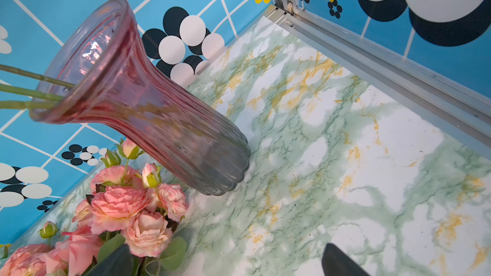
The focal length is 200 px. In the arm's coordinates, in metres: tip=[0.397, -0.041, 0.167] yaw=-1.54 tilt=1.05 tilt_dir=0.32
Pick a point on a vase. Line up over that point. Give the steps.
Vase: at (123, 95)
Spot straight below the gripper: (286, 260)
Error right in the picture ~ -0.058 m
Error up in the picture ~ 0.090 m
Picture right, in the arm's axes = (cos(yaw), sin(yaw)) = (cos(-1.54), sin(-1.54)) = (0.031, -1.000)
Picture up, in the arm's axes = (-sin(yaw), cos(yaw)) = (1.000, 0.031)
Move = error right * picture right + error up * picture up = -0.058 * (0.031, -1.000) + 0.090 * (1.000, 0.031) = (0.088, 0.061) m
Goal = tip + move = (0.397, -0.041) + (0.088, 0.061) = (0.485, 0.020) m
Distance to move = sqrt(0.088**2 + 0.061**2) = 0.107 m
Lined up before the move (within 0.02 m)? 0.107 >= 0.02, so no
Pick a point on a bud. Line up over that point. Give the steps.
Bud: at (151, 171)
Spot straight below the gripper: (286, 260)
Error right in the picture ~ -0.153 m
Error up in the picture ~ 0.099 m
Picture right, in the arm's axes = (cos(yaw), sin(yaw)) = (cos(-1.54), sin(-1.54)) = (0.031, -1.000)
Picture up, in the arm's axes = (-sin(yaw), cos(yaw)) = (1.000, 0.031)
Move = error right * picture right + error up * picture up = -0.153 * (0.031, -1.000) + 0.099 * (1.000, 0.031) = (0.094, 0.156) m
Goal = tip + move = (0.397, -0.041) + (0.094, 0.156) = (0.491, 0.115) m
Distance to move = sqrt(0.094**2 + 0.156**2) = 0.182 m
Lined up before the move (within 0.02 m)? 0.182 >= 0.02, so no
